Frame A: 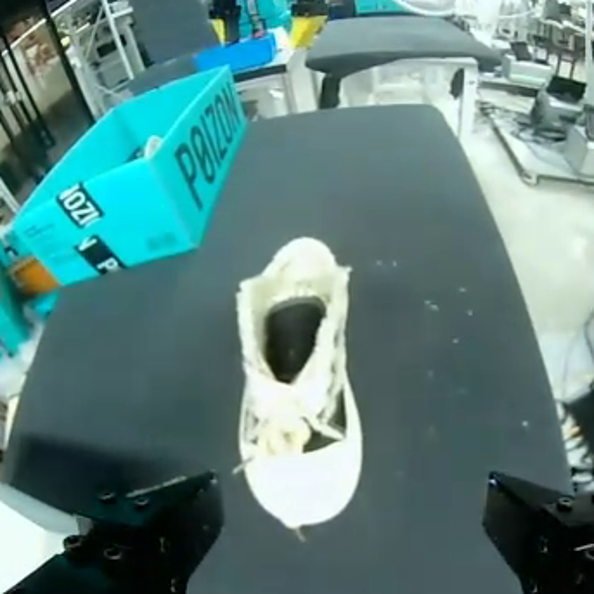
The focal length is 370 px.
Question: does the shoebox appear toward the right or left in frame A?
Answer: left

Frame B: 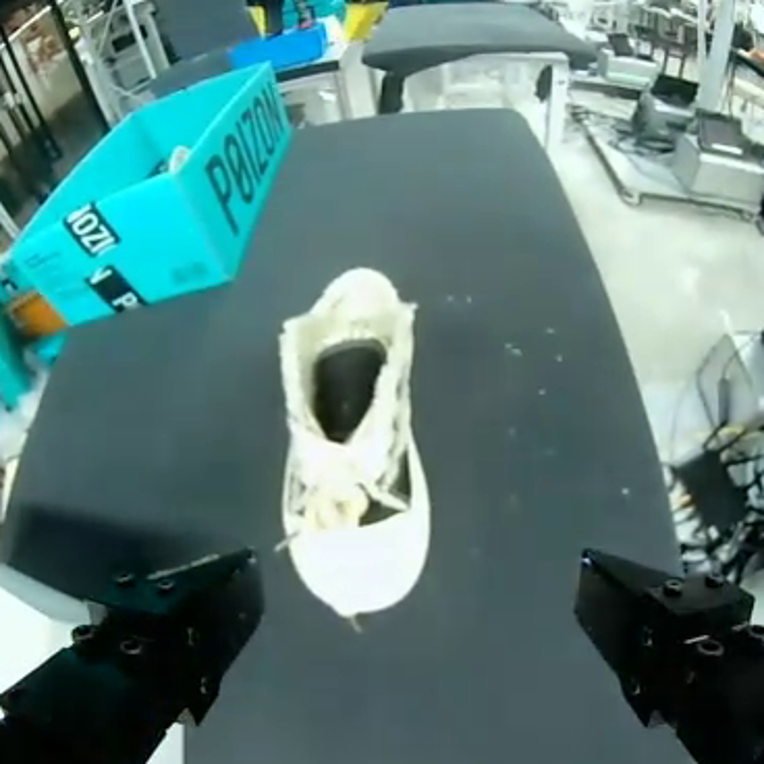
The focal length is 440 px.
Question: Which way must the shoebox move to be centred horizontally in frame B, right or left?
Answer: right

